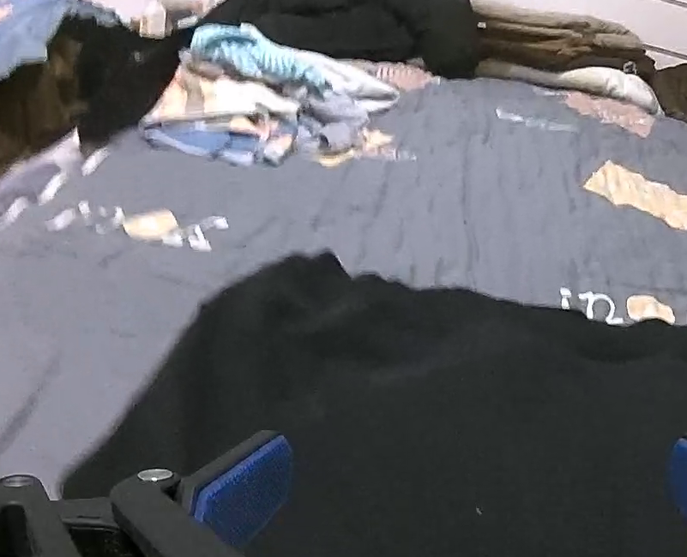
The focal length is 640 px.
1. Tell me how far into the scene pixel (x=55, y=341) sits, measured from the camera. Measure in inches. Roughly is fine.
20 inches
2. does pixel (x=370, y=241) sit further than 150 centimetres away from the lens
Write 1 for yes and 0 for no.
0
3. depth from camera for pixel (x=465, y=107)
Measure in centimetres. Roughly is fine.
123 centimetres
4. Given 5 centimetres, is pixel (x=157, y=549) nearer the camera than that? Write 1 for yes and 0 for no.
0
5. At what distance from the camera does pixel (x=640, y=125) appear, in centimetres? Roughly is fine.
135 centimetres
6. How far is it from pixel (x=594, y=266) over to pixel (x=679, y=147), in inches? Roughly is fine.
29 inches
